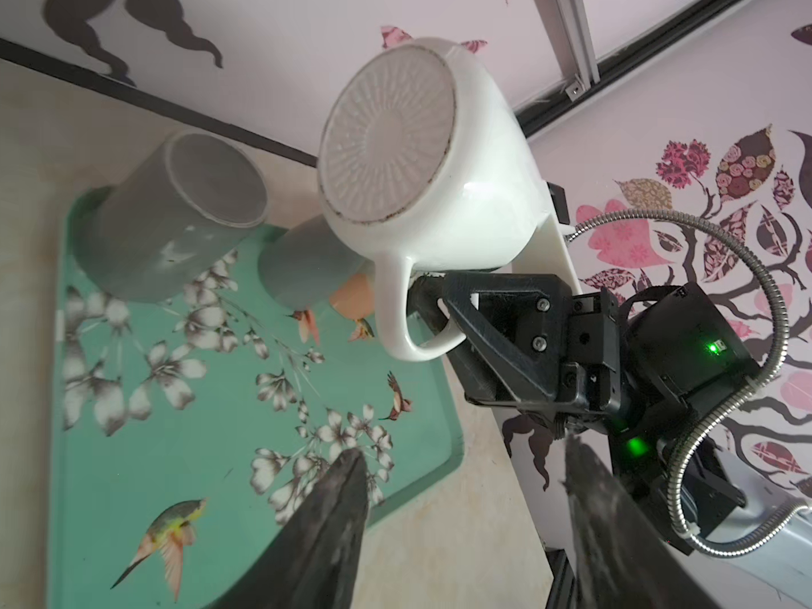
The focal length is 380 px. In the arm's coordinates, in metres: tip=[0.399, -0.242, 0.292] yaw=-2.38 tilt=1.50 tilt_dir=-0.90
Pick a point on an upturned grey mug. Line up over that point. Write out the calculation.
Upturned grey mug: pixel (171, 216)
Going straight down, the gripper lands: below the picture
Gap right in the picture ≈ -0.090 m
Gap up in the picture ≈ 0.167 m
Picture right, in the arm's axes = (cos(yaw), sin(yaw)) = (cos(-2.38), sin(-2.38)) = (-0.724, -0.690)
Picture up, in the arm's axes = (-sin(yaw), cos(yaw)) = (0.690, -0.724)
Move = gap right · picture right + gap up · picture up = -0.090 · (-0.724, -0.690) + 0.167 · (0.690, -0.724) = (0.180, -0.059) m
Target = tip + move = (0.399, -0.242) + (0.180, -0.059) = (0.579, -0.301) m
Length of the move = √(0.180² + (-0.059)²) = 0.189 m
Lined up before the move (within 0.02 m)? 0.189 ≥ 0.02, so no
